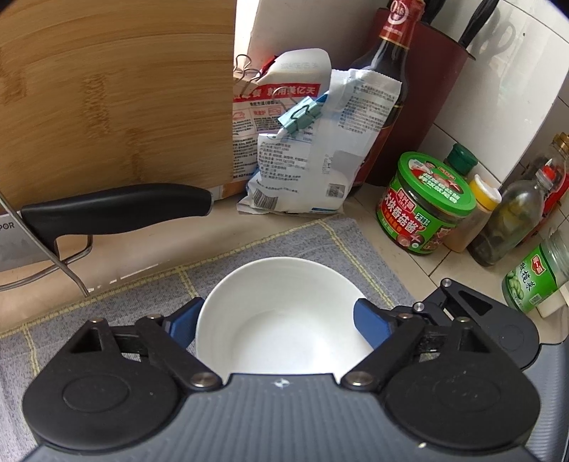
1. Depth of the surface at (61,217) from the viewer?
118mm
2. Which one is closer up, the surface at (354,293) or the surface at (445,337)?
the surface at (445,337)
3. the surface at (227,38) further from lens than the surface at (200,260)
no
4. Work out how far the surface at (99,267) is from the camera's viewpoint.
183mm
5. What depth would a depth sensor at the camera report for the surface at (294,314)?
173mm
